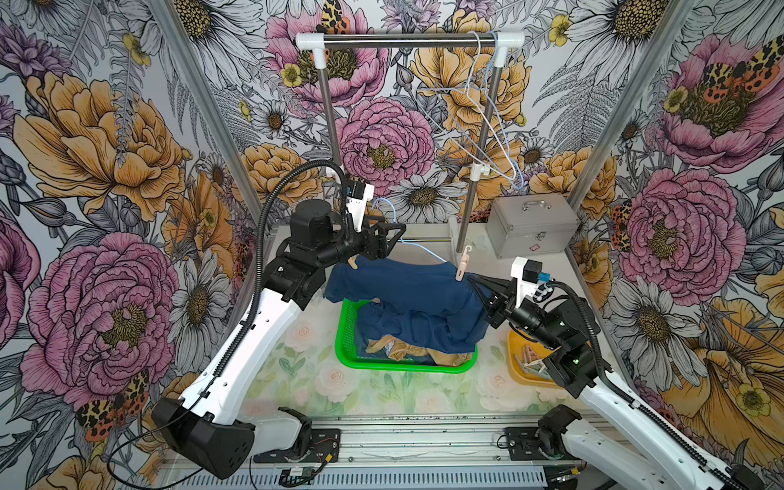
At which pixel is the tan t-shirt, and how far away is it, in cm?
(397, 351), 80.4 cm
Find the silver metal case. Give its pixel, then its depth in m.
(539, 230), 1.049 m
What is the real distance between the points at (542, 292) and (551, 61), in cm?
66.1
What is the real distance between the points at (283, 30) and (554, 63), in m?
0.709
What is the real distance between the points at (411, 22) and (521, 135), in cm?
46.3
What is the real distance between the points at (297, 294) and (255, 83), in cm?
70.8
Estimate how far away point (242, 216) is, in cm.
110.9
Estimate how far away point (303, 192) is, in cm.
115.4
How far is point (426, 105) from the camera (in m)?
0.918
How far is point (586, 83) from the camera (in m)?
0.874
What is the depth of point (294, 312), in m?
0.480
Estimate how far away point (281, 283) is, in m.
0.478
